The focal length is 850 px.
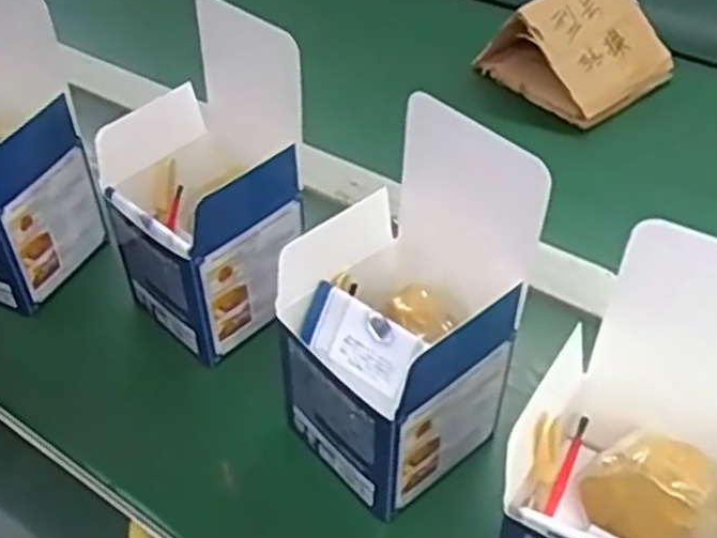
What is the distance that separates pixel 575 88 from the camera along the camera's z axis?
0.64 metres

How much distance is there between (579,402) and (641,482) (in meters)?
0.05

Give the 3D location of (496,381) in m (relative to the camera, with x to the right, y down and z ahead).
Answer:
(0.067, 0.055, 0.426)

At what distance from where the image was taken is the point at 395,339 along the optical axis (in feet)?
1.31

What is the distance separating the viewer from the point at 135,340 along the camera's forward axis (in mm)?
513

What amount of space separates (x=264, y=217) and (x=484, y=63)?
1.014ft

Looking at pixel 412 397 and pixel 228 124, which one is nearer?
pixel 412 397

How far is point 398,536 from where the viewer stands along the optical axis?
1.415 feet

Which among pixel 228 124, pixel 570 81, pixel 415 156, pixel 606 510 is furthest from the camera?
pixel 570 81

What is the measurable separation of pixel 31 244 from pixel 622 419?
1.120 feet

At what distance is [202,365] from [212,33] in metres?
0.19

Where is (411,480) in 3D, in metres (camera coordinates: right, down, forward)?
(0.025, 0.103, 0.420)

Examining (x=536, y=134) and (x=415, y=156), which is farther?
(x=536, y=134)

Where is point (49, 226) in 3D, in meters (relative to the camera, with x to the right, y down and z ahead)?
(-0.190, -0.026, 0.508)

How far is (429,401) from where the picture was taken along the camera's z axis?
0.38 metres

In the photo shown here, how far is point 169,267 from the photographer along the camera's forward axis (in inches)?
17.84

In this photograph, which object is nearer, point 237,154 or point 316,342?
point 316,342

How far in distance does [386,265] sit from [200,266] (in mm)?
99

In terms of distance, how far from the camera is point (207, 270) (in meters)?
0.45

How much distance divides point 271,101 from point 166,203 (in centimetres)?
10.2

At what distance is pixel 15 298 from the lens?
1.681ft

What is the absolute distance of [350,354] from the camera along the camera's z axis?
0.41 m

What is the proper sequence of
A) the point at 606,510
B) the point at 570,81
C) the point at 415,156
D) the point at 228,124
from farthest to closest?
the point at 570,81
the point at 228,124
the point at 415,156
the point at 606,510
